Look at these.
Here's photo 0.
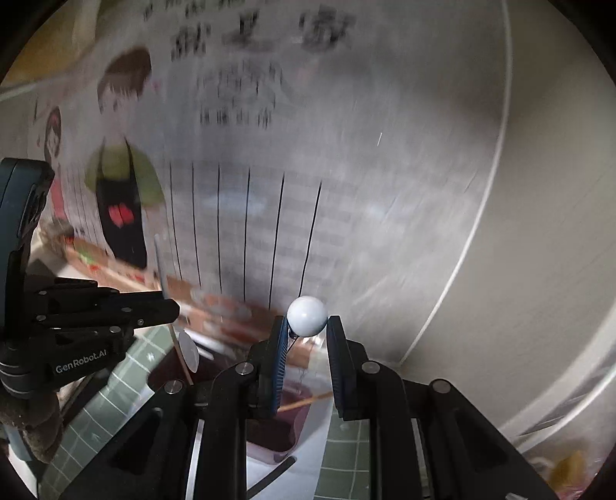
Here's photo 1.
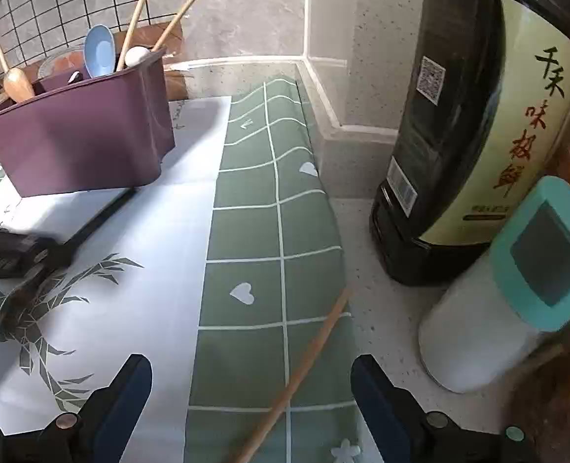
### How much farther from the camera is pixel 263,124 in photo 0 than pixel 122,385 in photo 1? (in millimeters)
144 millimeters

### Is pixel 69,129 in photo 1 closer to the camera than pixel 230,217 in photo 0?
yes

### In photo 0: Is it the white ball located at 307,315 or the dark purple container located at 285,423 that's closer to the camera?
the white ball

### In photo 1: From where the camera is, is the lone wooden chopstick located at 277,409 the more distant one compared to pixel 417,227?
no

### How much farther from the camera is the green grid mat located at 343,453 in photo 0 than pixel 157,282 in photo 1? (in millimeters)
75 millimeters

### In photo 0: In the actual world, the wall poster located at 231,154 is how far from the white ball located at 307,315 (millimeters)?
214 millimeters

